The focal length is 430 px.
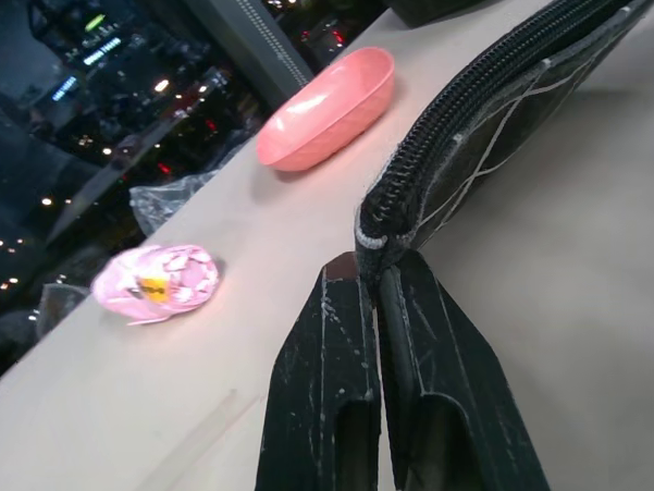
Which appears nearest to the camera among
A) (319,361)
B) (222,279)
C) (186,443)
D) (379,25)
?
(319,361)

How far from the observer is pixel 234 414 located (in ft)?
0.704

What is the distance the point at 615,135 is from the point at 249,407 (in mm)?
208

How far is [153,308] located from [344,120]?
0.207 metres

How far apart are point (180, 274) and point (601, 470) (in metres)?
0.268

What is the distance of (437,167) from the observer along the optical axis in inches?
3.13

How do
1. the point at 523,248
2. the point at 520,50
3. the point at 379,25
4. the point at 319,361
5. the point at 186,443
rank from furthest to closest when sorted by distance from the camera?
the point at 379,25 → the point at 186,443 → the point at 523,248 → the point at 520,50 → the point at 319,361

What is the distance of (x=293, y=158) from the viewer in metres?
0.361

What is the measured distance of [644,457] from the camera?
102 millimetres

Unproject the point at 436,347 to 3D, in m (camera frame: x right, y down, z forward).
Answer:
(0.016, 0.015, 0.062)

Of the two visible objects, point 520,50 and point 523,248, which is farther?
point 523,248

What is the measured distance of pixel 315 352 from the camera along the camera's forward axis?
6.4 centimetres

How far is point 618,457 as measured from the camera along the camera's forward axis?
10.4cm

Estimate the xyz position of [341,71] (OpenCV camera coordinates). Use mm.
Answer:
(14, -176, 432)

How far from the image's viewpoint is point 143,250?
33.9 centimetres

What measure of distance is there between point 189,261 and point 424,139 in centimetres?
26.8

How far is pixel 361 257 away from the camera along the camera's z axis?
0.078 metres

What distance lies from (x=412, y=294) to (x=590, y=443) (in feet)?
0.260

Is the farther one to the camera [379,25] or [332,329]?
[379,25]

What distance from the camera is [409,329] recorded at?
0.065m

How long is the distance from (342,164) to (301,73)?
19.00 inches

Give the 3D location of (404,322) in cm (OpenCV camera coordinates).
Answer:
(1.2, 1.2, 6.7)
